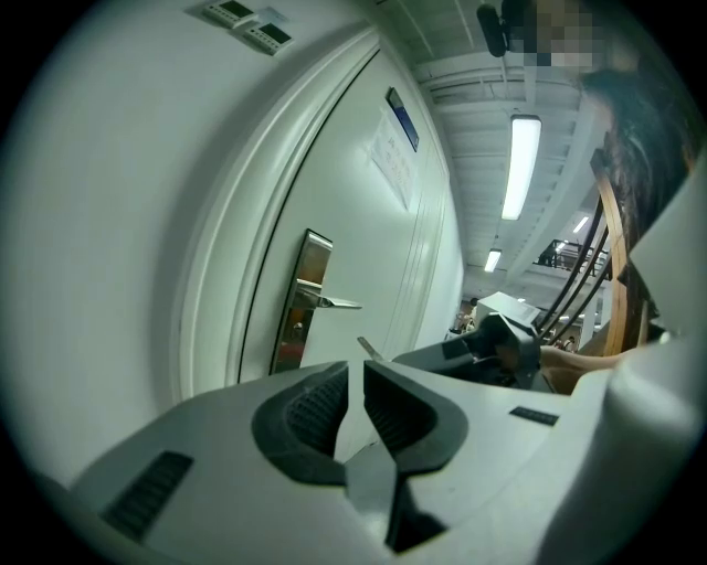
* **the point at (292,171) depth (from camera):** 25.4 cm
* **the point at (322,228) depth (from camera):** 33.4 cm
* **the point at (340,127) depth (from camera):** 30.5 cm
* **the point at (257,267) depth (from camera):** 24.8 cm
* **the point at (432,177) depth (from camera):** 81.4 cm
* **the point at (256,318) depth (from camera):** 26.0 cm
